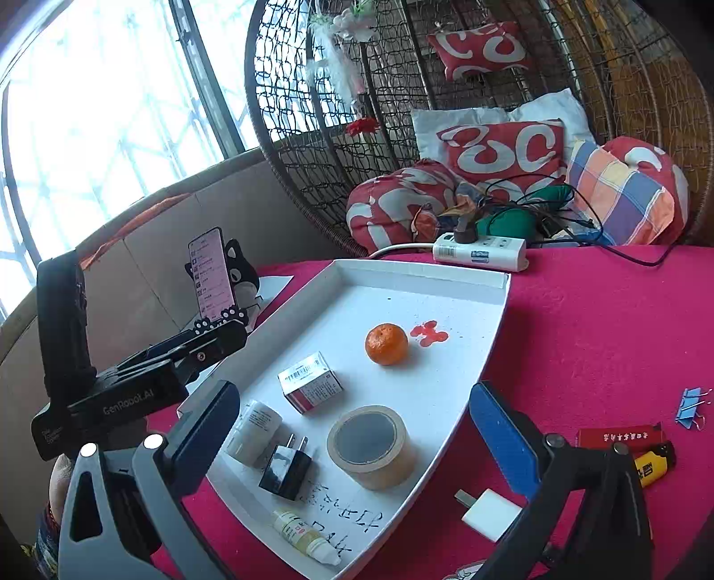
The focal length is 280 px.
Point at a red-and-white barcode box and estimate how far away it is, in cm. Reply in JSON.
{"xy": [310, 386], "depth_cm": 23.9}
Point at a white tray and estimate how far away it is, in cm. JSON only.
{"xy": [446, 277], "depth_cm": 30.2}
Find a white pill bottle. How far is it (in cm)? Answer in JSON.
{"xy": [253, 432], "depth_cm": 20.9}
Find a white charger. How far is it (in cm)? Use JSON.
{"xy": [489, 513], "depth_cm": 10.8}
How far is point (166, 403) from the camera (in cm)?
10.4
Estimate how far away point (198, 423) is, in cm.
7.7
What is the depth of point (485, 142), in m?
0.604
